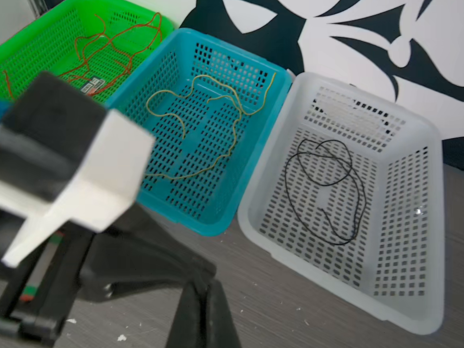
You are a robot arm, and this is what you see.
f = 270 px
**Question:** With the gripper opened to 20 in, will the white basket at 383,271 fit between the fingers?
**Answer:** Yes.

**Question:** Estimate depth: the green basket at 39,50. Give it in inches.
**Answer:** It's 22.0 in away.

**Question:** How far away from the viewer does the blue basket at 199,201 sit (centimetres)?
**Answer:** That's 47.1 cm.

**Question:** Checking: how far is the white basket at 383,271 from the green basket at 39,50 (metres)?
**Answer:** Straight line: 0.737 m.

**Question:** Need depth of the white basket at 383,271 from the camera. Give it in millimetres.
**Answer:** The white basket at 383,271 sits about 422 mm away.

